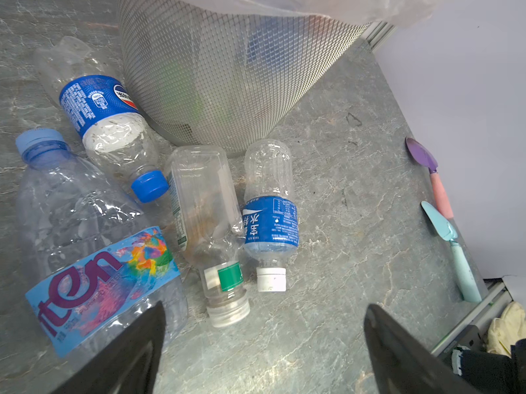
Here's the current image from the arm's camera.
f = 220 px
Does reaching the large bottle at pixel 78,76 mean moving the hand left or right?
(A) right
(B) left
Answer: B
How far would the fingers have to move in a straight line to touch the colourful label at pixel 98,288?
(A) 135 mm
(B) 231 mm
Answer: A
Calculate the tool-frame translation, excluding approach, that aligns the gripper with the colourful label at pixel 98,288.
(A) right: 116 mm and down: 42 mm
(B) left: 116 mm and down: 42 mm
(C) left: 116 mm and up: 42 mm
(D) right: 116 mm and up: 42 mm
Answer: B
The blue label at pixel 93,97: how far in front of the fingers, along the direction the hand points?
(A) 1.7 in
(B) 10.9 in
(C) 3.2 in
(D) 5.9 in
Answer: D
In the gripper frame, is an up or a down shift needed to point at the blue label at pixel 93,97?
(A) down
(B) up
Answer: B
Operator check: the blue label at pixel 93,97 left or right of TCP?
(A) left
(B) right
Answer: A
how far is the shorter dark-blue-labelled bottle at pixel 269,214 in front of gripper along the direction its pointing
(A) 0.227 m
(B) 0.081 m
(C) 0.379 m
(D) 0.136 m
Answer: D
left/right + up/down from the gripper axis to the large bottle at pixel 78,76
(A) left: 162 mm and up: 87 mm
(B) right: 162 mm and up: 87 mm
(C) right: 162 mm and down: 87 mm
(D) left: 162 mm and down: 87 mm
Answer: A
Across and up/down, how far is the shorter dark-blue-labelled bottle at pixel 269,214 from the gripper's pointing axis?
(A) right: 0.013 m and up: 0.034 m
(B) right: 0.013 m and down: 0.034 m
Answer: B
